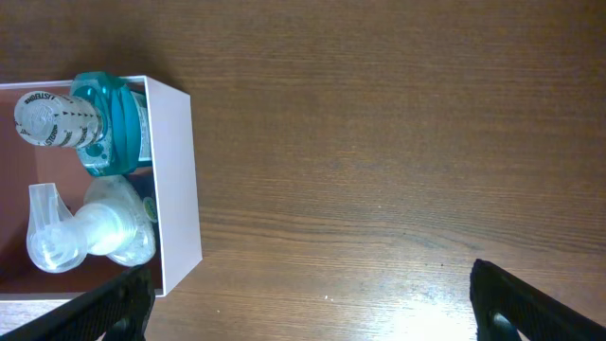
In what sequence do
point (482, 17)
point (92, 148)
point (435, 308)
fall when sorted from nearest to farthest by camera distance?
point (92, 148), point (482, 17), point (435, 308)

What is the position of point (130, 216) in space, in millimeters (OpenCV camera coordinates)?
(-136, 37, 244)

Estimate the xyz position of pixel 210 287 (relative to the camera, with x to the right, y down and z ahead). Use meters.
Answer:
(-0.106, 0.139, 0.361)

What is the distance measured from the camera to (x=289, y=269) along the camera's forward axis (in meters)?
0.356

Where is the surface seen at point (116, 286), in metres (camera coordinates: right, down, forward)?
(-0.046, 0.029, 0.076)

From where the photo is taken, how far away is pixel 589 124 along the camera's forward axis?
331 mm

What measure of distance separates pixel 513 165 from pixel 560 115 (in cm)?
7.2

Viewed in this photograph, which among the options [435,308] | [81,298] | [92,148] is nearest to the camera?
[81,298]

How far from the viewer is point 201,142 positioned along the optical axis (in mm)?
349

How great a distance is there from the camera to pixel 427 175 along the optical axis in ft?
1.120

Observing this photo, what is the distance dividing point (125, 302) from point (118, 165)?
18.0 centimetres

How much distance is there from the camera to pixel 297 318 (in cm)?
36.0

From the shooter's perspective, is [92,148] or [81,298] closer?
[81,298]

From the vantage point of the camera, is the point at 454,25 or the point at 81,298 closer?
the point at 81,298

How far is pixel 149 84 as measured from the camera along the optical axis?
249mm

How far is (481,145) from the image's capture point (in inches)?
13.27

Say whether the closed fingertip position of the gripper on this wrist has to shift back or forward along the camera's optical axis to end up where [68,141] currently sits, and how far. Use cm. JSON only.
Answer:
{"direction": "forward", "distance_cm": 9.0}

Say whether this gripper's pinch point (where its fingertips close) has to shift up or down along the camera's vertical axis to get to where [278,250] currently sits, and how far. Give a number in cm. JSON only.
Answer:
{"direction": "down", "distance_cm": 5.9}

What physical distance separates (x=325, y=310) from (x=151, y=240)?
21.1cm

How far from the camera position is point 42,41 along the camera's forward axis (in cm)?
34.8

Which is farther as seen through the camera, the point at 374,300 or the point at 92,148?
the point at 374,300

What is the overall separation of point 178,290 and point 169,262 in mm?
110

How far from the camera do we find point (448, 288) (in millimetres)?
350

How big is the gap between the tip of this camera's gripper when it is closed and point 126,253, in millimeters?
215

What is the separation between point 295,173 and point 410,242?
15.2 centimetres

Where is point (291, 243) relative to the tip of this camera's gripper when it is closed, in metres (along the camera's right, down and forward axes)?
(-0.010, 0.051, 0.259)

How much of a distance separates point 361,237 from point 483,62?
23.3 cm
